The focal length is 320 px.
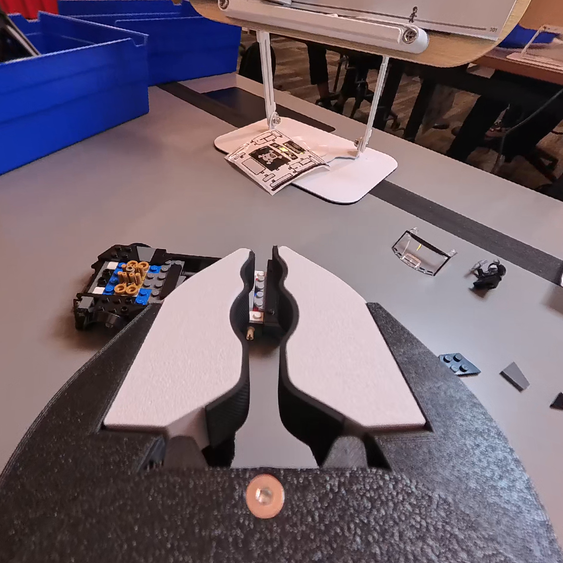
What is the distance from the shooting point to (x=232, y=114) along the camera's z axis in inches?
20.83

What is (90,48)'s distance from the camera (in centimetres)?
35.7

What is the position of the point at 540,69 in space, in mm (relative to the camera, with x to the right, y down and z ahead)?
(897, -742, 1145)

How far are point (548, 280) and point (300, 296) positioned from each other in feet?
1.093

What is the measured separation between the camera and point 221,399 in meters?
0.068

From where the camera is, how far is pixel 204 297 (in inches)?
3.81

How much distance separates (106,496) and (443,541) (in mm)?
50

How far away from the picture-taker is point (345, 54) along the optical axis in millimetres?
1618

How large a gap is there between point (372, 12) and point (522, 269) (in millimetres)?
280

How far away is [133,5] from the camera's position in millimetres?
645

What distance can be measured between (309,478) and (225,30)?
0.786m

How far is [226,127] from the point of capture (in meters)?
0.488

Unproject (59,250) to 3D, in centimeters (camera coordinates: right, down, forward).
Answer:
(-19.5, -2.7, 26.9)

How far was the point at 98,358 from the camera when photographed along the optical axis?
7.6 cm

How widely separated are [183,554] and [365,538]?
0.025m

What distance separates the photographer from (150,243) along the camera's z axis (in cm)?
28.9

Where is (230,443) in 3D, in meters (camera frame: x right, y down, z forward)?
(-0.030, 0.091, 0.184)

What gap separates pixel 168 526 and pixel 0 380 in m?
0.214
